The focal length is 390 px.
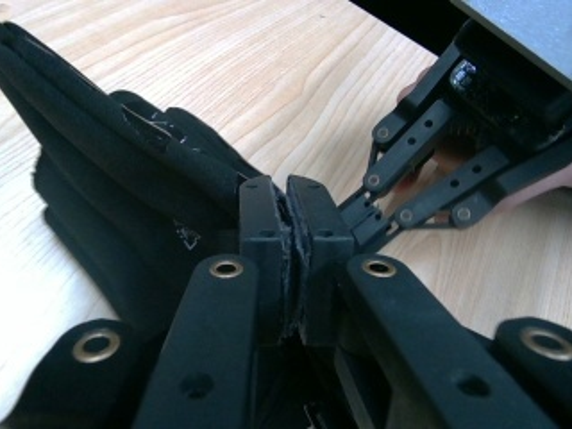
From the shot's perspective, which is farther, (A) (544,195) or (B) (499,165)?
(A) (544,195)

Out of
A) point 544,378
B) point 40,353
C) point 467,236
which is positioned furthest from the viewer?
point 467,236

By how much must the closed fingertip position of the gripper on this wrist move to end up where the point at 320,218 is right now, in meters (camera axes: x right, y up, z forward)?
(0.008, 0.001, -0.018)

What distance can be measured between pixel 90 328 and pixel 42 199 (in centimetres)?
14.2

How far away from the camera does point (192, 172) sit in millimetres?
127

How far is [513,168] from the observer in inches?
6.27

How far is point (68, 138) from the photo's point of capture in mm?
147

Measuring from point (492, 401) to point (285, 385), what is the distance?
0.109m

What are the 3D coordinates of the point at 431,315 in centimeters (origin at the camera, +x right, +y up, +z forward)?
(2.3, -1.6, 6.4)

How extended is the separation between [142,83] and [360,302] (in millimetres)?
218

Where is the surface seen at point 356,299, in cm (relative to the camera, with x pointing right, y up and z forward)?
(1.3, -1.5, 7.1)

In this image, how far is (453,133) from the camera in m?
0.179

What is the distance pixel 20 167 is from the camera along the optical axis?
181 mm

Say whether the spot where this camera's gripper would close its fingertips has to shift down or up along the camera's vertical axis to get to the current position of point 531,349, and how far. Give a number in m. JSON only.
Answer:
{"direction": "down", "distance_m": 0.018}

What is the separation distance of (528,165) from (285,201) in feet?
0.340

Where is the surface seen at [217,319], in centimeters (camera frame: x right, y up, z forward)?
(-1.1, -1.7, 6.2)

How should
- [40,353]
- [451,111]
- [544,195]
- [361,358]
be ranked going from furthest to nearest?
[544,195] > [451,111] > [40,353] > [361,358]

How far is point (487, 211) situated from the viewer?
165 millimetres

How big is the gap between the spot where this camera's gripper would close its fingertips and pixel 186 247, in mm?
59

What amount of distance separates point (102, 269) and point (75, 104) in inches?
2.70

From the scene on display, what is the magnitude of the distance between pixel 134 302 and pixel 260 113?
14.8cm

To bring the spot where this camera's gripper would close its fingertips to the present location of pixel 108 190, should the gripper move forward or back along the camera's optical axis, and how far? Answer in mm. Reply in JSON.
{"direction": "forward", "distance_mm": 46}

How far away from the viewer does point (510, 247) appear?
261mm

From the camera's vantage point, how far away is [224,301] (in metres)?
0.066

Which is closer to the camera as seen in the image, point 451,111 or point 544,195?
point 451,111

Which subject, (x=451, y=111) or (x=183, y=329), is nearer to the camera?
(x=183, y=329)

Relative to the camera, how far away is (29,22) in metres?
0.232
